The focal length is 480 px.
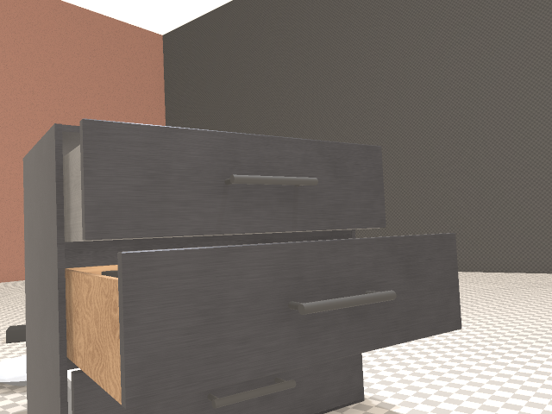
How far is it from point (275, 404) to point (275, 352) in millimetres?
275

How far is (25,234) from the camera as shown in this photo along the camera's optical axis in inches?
31.05

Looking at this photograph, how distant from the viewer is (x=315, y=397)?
77.3 cm

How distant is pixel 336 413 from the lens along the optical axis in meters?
0.80

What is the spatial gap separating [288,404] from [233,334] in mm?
332

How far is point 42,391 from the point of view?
2.170 ft

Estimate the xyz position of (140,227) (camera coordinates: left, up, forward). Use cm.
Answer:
(15.8, -2.4, 55.1)

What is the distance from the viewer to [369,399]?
33.71 inches

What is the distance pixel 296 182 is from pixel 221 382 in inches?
11.26

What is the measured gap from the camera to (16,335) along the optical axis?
4.724 feet

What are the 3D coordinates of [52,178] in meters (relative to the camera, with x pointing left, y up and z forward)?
(0.284, 0.036, 0.597)

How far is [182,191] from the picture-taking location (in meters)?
0.58

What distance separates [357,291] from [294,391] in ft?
0.88

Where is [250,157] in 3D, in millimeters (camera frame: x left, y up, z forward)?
(35, 67, 647)

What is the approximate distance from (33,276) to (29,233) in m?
0.07

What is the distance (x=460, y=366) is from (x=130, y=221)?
81.3 centimetres

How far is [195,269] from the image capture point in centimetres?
45.1

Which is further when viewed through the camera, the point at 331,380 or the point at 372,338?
the point at 331,380

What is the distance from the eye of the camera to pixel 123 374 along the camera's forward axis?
1.338ft
